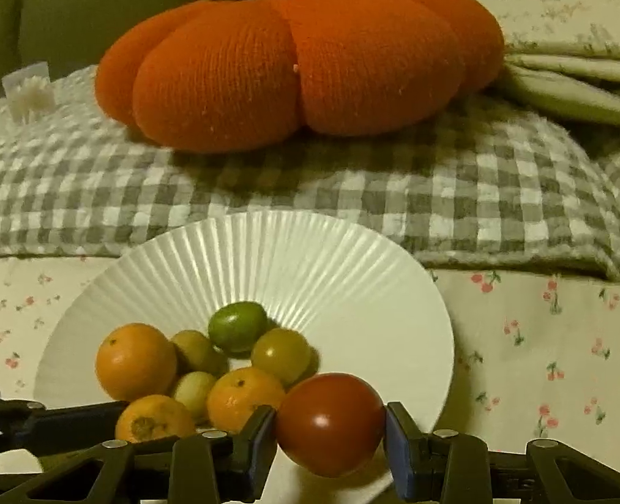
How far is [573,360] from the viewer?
212 mm

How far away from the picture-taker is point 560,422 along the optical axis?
0.19 m

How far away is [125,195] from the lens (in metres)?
0.33

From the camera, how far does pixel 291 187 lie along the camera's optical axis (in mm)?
311

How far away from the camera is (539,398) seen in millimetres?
200

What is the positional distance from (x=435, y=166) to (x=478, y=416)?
17.2 centimetres

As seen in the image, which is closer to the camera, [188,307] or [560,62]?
[188,307]

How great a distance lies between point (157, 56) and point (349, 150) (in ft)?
0.51

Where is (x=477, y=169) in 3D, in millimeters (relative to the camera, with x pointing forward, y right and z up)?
(298, 114, 59)

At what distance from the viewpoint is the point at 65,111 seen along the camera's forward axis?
19.76 inches

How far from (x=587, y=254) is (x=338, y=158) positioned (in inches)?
6.99

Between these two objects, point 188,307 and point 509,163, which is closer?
point 188,307

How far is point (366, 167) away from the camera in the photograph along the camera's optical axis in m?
0.31

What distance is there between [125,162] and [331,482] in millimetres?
300

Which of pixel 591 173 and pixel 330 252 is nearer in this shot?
pixel 330 252

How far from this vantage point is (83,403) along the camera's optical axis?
19.9 centimetres

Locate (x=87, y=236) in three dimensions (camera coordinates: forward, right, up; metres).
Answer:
(0.335, -0.177, 0.016)

